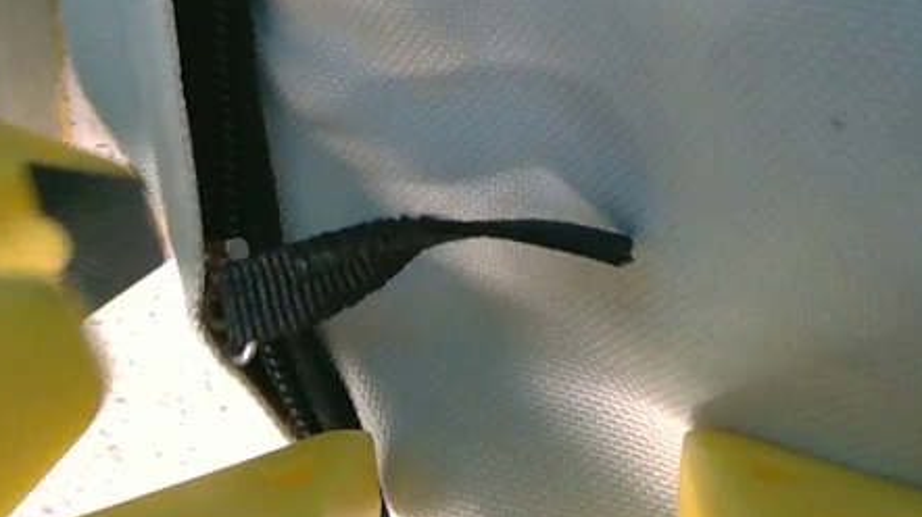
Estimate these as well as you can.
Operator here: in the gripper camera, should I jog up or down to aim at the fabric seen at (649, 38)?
up
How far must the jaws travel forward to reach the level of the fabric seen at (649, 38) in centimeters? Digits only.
0.6
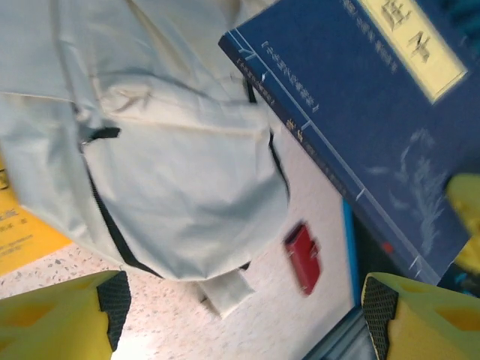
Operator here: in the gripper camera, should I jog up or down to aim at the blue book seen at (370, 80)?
up
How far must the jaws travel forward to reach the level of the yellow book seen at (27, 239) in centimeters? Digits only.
10.0
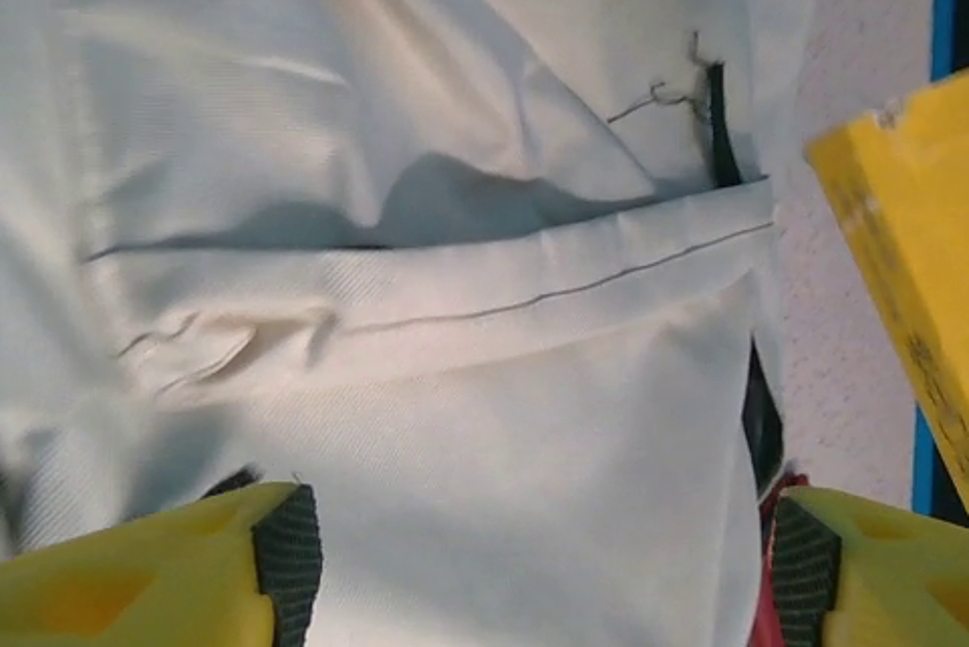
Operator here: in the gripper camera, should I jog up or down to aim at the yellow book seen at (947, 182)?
up
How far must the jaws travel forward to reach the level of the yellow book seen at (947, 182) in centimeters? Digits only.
5.9
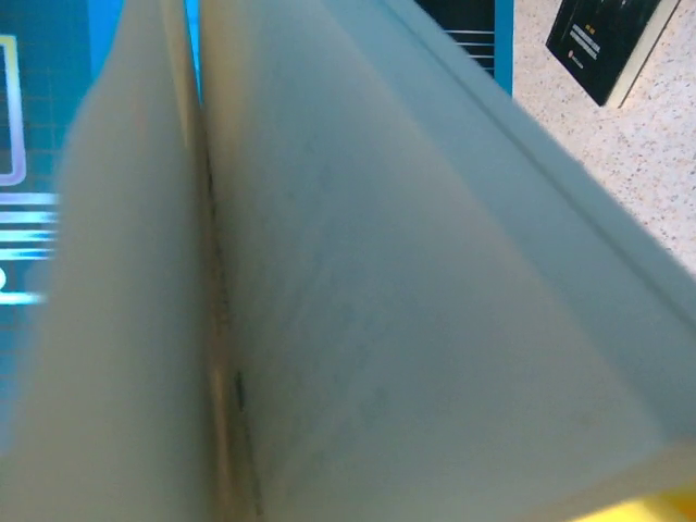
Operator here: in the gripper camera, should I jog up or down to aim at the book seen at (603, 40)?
up
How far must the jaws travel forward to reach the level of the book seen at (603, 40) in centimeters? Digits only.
36.1
